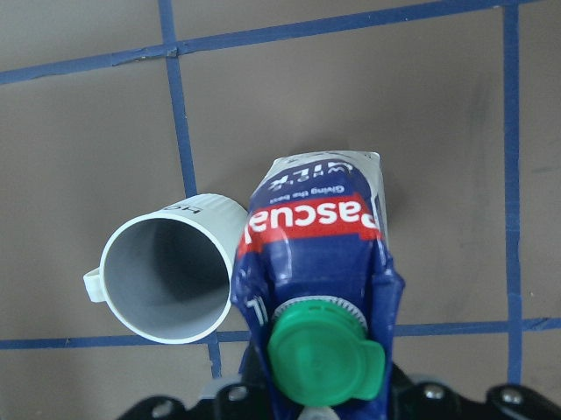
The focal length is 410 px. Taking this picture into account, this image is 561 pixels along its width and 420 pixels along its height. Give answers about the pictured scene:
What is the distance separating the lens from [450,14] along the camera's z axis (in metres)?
0.28

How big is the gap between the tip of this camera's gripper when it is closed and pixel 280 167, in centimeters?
8.3

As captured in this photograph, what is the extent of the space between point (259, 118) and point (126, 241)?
0.432ft

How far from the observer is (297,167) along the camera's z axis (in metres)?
0.17

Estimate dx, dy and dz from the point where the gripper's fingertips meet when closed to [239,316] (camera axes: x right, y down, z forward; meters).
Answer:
(-0.048, 0.033, 0.188)

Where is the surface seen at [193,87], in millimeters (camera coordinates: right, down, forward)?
(-68, -95, 313)

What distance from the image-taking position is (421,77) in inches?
11.37

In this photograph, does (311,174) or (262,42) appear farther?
(262,42)

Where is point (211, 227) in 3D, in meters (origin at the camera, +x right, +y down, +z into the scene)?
(-0.042, 0.010, 0.244)

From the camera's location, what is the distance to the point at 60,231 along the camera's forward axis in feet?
1.16

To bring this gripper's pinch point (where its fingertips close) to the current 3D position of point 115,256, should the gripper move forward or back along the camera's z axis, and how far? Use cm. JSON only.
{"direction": "forward", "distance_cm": 9.1}

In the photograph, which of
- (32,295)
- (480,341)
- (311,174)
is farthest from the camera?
(32,295)

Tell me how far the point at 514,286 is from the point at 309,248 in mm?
247

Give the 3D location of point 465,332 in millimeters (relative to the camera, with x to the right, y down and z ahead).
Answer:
(144, 97, 321)

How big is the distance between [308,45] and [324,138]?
68mm

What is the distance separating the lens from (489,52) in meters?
0.28

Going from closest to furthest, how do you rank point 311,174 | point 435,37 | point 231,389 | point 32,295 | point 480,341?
point 231,389 → point 311,174 → point 435,37 → point 480,341 → point 32,295

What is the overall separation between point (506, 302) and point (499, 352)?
42 millimetres

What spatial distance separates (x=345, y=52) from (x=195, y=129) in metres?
0.13

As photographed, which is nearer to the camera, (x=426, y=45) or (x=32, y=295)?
(x=426, y=45)

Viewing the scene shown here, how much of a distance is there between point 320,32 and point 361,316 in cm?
23.0

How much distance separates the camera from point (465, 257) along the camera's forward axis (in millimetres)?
309

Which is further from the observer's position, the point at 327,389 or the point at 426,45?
the point at 426,45

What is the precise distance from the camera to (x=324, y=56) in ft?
0.97

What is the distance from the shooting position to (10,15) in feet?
1.06

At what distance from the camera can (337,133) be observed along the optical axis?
0.30m

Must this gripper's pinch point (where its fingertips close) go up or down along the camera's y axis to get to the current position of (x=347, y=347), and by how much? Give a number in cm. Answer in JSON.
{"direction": "up", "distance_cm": 1.8}
